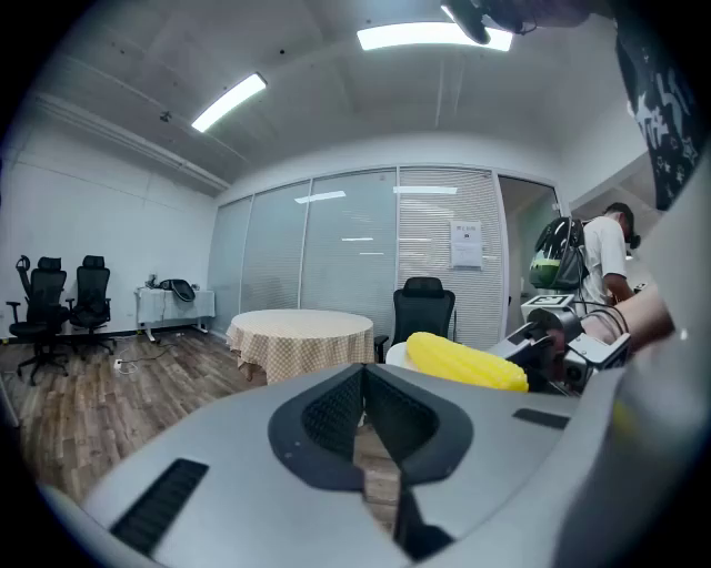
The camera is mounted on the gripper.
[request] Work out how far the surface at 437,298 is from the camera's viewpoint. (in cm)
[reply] 128.5
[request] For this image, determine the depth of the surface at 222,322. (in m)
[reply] 2.320
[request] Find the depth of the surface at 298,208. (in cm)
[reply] 197.5
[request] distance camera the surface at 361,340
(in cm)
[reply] 91.5
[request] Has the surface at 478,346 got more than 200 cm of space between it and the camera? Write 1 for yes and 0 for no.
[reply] 0
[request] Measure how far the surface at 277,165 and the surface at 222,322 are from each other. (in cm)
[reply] 268.0
